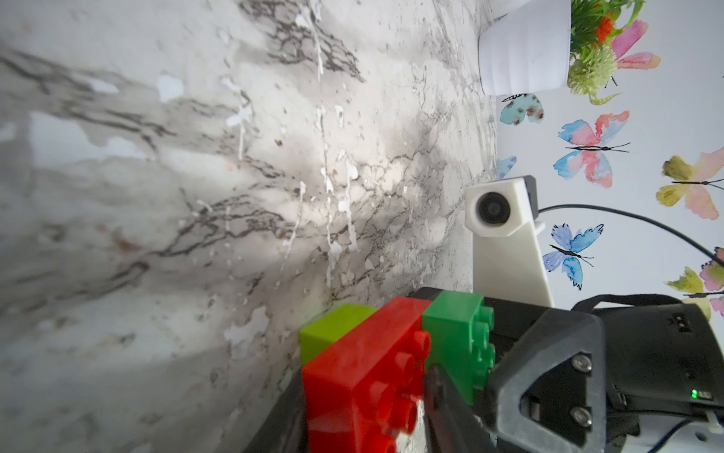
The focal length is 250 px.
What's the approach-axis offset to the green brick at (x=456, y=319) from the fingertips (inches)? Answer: The along-axis distance from the fingertips to the green brick at (x=456, y=319) works out to 0.4 inches.
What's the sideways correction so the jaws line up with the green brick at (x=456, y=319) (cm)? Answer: Taken left-right from the claw, the green brick at (x=456, y=319) is located 3.5 centimetres to the right.
